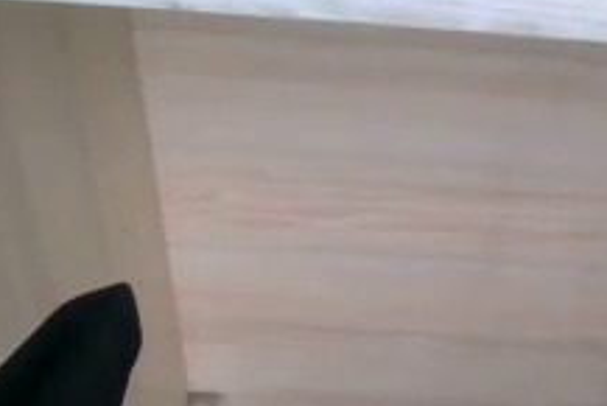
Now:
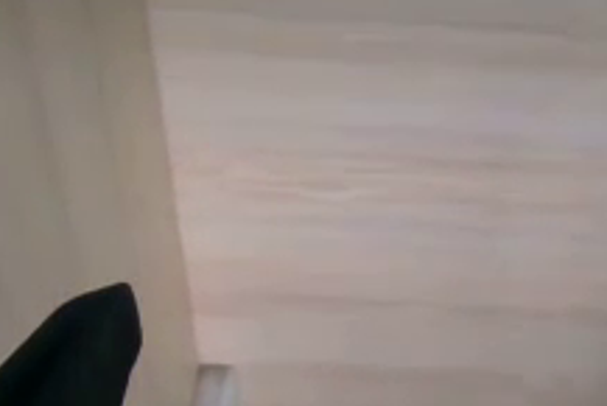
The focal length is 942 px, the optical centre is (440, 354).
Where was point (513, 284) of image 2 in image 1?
[517, 314]
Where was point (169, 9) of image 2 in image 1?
[156, 32]
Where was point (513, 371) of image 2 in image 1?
[516, 401]
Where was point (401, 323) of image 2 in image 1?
[400, 353]
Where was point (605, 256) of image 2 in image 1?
out of view
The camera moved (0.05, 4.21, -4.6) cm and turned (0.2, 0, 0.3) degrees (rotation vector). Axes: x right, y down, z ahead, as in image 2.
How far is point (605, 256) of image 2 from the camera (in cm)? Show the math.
In image 1: out of view, so can't triangulate
Estimated depth ≈ 108.6 cm
